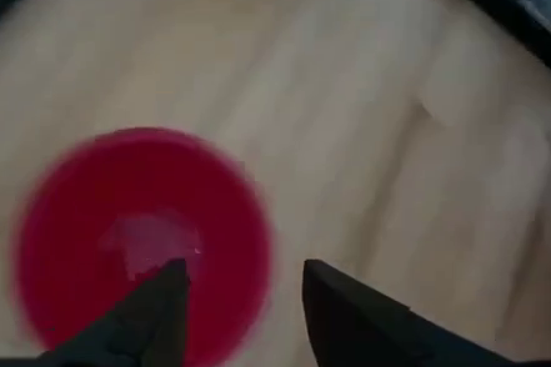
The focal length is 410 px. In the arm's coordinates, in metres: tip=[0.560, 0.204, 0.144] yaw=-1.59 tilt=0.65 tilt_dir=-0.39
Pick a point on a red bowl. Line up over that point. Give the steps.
Red bowl: pixel (144, 201)
Going straight down, the gripper lands at: (176, 297)
Offset right in the picture ≈ -0.022 m
Offset up in the picture ≈ 0.049 m
Picture right, in the arm's axes = (cos(yaw), sin(yaw)) = (cos(-1.59), sin(-1.59)) = (-0.019, -1.000)
Picture up, in the arm's axes = (-sin(yaw), cos(yaw)) = (1.000, -0.019)
Move = offset right × picture right + offset up × picture up = -0.022 × (-0.019, -1.000) + 0.049 × (1.000, -0.019) = (0.049, 0.021) m
Target = tip + move = (0.560, 0.204) + (0.049, 0.021) = (0.609, 0.225) m
Length of the move = √(0.049² + 0.021²) = 0.053 m
Lined up already (within 0.02 m)? 0.053 ≥ 0.02, so no
